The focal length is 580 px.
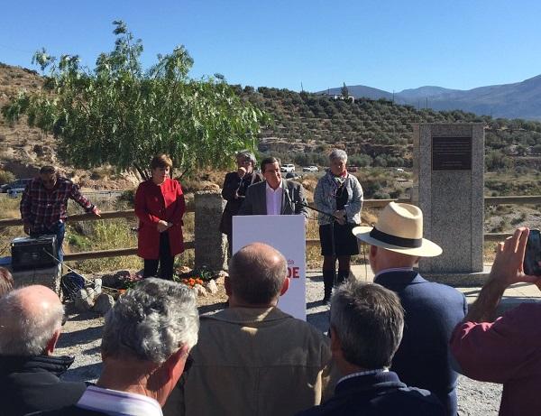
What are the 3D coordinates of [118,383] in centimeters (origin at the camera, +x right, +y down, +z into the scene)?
(-45, 52, 172)

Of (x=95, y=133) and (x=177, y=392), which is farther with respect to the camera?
(x=95, y=133)

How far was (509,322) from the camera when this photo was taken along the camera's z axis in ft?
6.73

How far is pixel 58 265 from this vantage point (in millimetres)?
6934

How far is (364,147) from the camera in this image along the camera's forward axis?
156 feet

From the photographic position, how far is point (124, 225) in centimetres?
1145

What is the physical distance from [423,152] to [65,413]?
707 cm

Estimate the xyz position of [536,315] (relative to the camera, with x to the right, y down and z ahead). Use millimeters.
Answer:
(931, 376, 2041)

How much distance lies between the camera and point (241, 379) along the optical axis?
2275mm

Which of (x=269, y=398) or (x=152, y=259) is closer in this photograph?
(x=269, y=398)

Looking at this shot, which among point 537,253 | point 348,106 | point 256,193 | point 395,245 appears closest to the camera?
point 537,253

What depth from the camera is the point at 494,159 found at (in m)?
39.2

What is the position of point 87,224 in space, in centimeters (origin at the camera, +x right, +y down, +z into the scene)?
(-461, 41, 1462)

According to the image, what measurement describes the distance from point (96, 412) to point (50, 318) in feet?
2.27

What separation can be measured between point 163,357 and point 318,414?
0.54 meters

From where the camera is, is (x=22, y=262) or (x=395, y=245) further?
(x=22, y=262)

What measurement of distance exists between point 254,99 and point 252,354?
51703mm

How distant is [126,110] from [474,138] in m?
5.35

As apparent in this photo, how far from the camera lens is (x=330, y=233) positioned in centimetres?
685

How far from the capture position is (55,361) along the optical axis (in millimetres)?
2262

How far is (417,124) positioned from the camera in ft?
26.8

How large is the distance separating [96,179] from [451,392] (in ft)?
102

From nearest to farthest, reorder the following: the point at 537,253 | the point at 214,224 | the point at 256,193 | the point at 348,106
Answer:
the point at 537,253 < the point at 256,193 < the point at 214,224 < the point at 348,106
